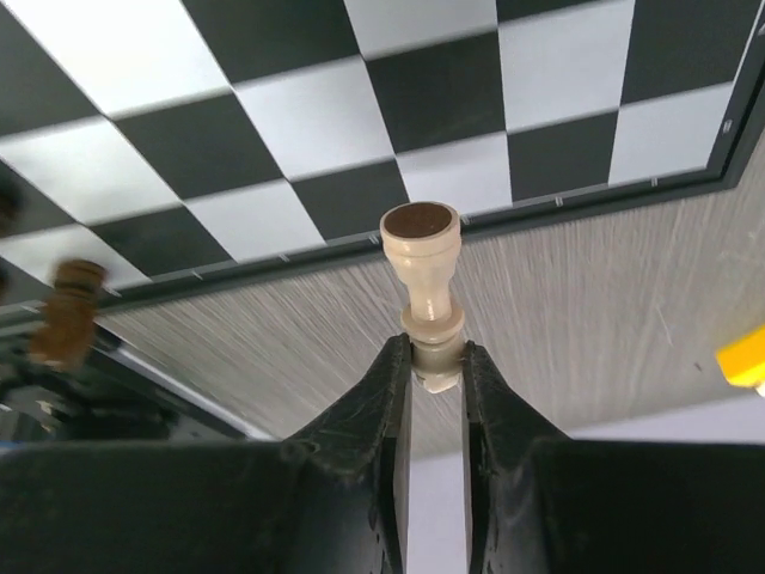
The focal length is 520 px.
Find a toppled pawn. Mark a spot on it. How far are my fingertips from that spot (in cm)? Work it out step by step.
Where the fingertips would meet: at (438, 347), depth ~ 14.9 cm
Toppled pawn: at (63, 337), depth ~ 17.4 cm
Ahead = object depth - fingertip depth = 17.4 - 14.9 = 2.5 cm
Right of the fingertips ~ -12.8 cm
Down from the fingertips ~ 0.0 cm
Straight-line distance = sqrt(ahead**2 + right**2 + down**2) = sqrt(2.5**2 + (-12.8)**2 + 0.0**2) = 13.0 cm
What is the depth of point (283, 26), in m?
0.124
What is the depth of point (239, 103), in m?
0.140
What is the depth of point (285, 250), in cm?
19.5
